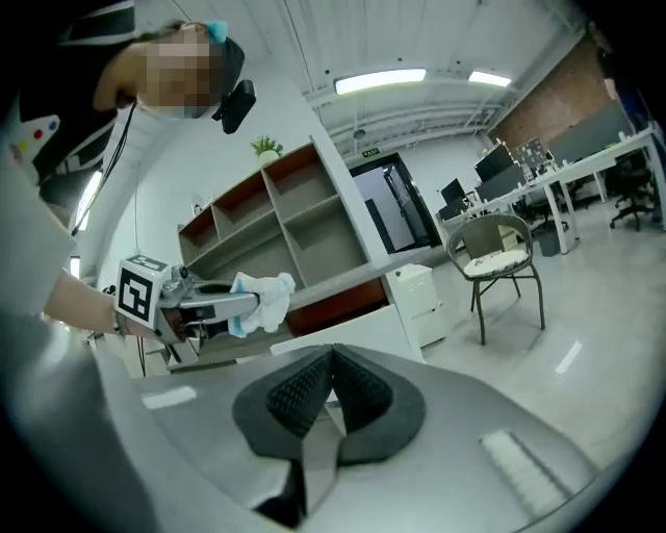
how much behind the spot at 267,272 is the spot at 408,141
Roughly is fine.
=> Approximately 82 inches.
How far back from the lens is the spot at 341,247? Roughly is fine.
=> Roughly 27 inches from the viewpoint.
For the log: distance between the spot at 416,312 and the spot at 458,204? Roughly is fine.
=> Roughly 99 inches in a straight line.
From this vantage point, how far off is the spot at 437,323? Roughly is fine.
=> Looks like 35 inches.
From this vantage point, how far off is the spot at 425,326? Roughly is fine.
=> I'd estimate 36 inches.
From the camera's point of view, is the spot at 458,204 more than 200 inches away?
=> no
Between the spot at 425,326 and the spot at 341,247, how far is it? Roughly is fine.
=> approx 31 inches
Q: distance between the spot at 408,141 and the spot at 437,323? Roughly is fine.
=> Just about 153 inches.
